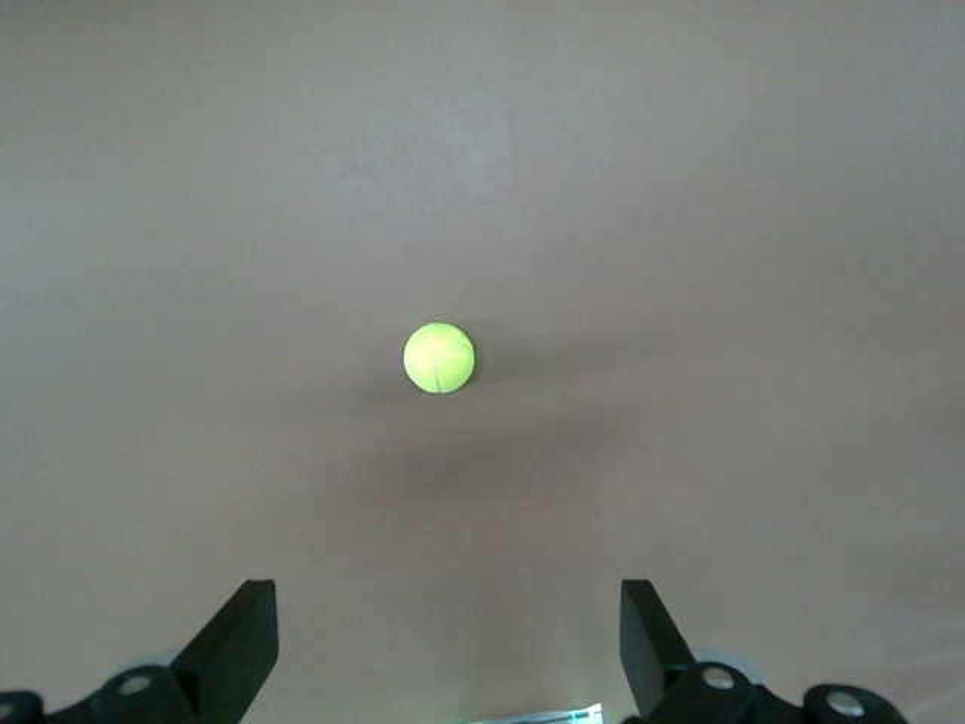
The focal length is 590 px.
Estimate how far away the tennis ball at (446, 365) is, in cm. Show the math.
Actual size: about 6.5 cm
Edge pixels: (414, 333), (464, 383)
Apparent size = sqrt((464 - 414)^2 + (383 - 333)^2) = 71 px
Distance = focal length * actual size / apparent size = 590 * 6.5 / 71 = 54.0 cm
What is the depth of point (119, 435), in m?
0.592
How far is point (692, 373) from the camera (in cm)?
59.3
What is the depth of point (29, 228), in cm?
54.9
